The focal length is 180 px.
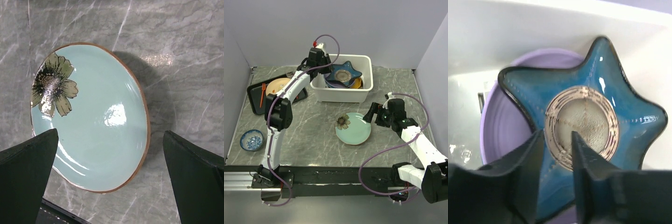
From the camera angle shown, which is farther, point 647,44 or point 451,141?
point 647,44

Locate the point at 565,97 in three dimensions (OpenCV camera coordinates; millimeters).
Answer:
(6, -17, 212)

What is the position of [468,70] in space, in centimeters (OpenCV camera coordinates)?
(-12.3, -5.6, 25.0)

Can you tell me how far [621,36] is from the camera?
0.816ft

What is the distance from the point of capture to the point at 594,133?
230 mm

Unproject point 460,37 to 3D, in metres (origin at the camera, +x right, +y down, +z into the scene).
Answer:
(-0.095, -0.071, 0.177)

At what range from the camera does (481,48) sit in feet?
0.670

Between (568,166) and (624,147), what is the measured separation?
3.37 inches

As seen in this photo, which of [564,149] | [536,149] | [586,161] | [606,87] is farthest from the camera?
[606,87]

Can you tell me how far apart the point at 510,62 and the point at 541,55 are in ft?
0.225

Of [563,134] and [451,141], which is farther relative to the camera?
[451,141]

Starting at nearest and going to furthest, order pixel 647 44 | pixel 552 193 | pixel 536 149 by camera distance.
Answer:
pixel 536 149 < pixel 552 193 < pixel 647 44

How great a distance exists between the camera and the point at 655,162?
0.313 metres

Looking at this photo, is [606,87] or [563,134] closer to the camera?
[563,134]

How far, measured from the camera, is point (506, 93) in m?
0.171

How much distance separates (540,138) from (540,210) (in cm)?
8.1

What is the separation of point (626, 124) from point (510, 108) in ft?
0.496

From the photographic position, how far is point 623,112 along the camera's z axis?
9.60 inches

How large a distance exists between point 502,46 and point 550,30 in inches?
2.30

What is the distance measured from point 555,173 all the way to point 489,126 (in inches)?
3.15

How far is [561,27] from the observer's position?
0.647ft

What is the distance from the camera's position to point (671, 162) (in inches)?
11.29

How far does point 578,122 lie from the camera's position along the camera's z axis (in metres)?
0.221
